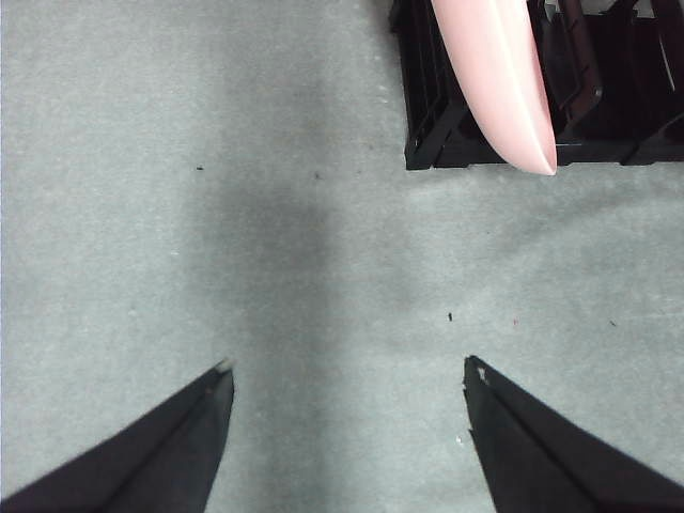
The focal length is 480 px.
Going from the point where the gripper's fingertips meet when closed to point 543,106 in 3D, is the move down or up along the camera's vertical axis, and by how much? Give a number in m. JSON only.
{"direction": "up", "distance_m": 0.106}

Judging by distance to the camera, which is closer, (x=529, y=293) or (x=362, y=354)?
(x=362, y=354)

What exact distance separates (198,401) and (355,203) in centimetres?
23.1

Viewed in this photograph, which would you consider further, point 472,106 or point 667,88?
point 667,88

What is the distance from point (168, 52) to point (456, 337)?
26.5 centimetres

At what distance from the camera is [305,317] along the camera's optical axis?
29.4 cm

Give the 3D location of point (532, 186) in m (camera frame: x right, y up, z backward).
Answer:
(0.129, 0.050, -0.343)

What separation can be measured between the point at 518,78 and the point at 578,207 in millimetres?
164

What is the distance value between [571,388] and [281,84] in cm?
27.5

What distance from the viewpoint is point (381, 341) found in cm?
29.8

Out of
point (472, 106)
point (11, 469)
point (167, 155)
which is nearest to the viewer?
point (472, 106)

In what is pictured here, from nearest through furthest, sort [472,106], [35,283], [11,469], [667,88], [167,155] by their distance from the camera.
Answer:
[472,106], [11,469], [35,283], [167,155], [667,88]

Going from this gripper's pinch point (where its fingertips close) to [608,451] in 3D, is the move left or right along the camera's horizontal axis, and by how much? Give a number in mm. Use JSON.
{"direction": "right", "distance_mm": 41}

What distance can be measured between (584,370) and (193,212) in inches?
10.50

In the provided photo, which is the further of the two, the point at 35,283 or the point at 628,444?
the point at 628,444

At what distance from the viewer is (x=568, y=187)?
1.140ft

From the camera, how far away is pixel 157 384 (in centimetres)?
27.2

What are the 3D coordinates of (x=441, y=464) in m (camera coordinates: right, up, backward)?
(0.054, -0.122, -0.286)

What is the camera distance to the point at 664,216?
1.160 feet

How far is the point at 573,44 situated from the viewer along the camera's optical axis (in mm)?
295

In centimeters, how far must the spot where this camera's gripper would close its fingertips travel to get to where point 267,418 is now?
17.2

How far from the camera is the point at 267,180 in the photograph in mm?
313

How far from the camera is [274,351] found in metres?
0.29

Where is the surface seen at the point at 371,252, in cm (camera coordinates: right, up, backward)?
(1.4, 0.3, -31.2)

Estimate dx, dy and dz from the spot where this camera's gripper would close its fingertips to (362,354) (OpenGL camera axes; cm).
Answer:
(0.7, -2.9, -17.1)

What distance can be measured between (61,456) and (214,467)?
0.649ft

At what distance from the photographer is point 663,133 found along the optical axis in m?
0.33
